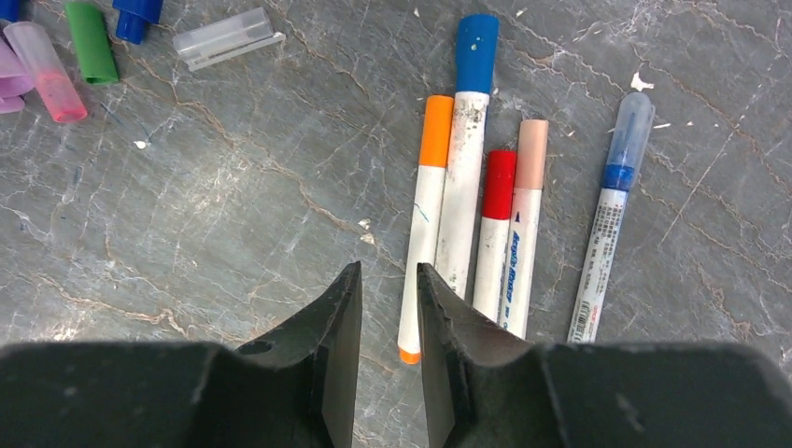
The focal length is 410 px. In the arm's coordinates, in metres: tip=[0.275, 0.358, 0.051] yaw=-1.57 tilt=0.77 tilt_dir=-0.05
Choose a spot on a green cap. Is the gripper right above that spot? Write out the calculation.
Green cap: pixel (83, 33)
Spot straight below the gripper: (386, 250)
Offset right in the picture ≈ -0.125 m
Offset up in the picture ≈ 0.093 m
Picture right, in the arm's axes = (cos(yaw), sin(yaw)) = (cos(-1.57), sin(-1.57)) = (0.001, -1.000)
Picture up, in the arm's axes = (-sin(yaw), cos(yaw)) = (1.000, 0.001)
Move = offset right × picture right + offset up × picture up = -0.125 × (0.001, -1.000) + 0.093 × (1.000, 0.001) = (0.093, 0.125) m
New position = tip + move = (0.275, 0.358) + (0.093, 0.125) = (0.368, 0.483) m
Distance to move = √(0.093² + 0.125²) = 0.156 m
Lined up (within 0.02 m)? 0.156 ≥ 0.02, so no
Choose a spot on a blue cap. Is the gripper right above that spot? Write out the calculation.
Blue cap: pixel (476, 35)
Spot straight below the gripper: (386, 250)
Offset right in the picture ≈ 0.036 m
Offset up in the picture ≈ 0.093 m
Picture right, in the arm's axes = (cos(yaw), sin(yaw)) = (cos(-1.57), sin(-1.57)) = (0.001, -1.000)
Picture up, in the arm's axes = (-sin(yaw), cos(yaw)) = (1.000, 0.001)
Move = offset right × picture right + offset up × picture up = 0.036 × (0.001, -1.000) + 0.093 × (1.000, 0.001) = (0.093, -0.036) m
New position = tip + move = (0.275, 0.358) + (0.093, -0.036) = (0.368, 0.322) m
Distance to move = √(0.093² + (-0.036)²) = 0.100 m
Lined up (within 0.02 m)? 0.100 ≥ 0.02, so no
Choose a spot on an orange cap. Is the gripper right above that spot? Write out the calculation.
Orange cap: pixel (435, 139)
Spot straight below the gripper: (386, 250)
Offset right in the picture ≈ 0.021 m
Offset up in the picture ≈ 0.051 m
Picture right, in the arm's axes = (cos(yaw), sin(yaw)) = (cos(-1.57), sin(-1.57)) = (0.001, -1.000)
Picture up, in the arm's axes = (-sin(yaw), cos(yaw)) = (1.000, 0.001)
Move = offset right × picture right + offset up × picture up = 0.021 × (0.001, -1.000) + 0.051 × (1.000, 0.001) = (0.051, -0.021) m
New position = tip + move = (0.275, 0.358) + (0.051, -0.021) = (0.326, 0.337) m
Distance to move = √(0.051² + (-0.021)²) = 0.055 m
Lined up (within 0.02 m)? 0.055 ≥ 0.02, so no
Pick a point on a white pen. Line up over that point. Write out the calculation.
White pen: pixel (636, 109)
Spot straight below the gripper: (386, 250)
Offset right in the picture ≈ 0.110 m
Offset up in the picture ≈ 0.065 m
Picture right, in the arm's axes = (cos(yaw), sin(yaw)) = (cos(-1.57), sin(-1.57)) = (0.001, -1.000)
Picture up, in the arm's axes = (-sin(yaw), cos(yaw)) = (1.000, 0.001)
Move = offset right × picture right + offset up × picture up = 0.110 × (0.001, -1.000) + 0.065 × (1.000, 0.001) = (0.065, -0.110) m
New position = tip + move = (0.275, 0.358) + (0.065, -0.110) = (0.340, 0.248) m
Distance to move = √(0.065² + (-0.110)²) = 0.128 m
Lined up to begin with (within 0.02 m)? 0.128 ≥ 0.02, so no
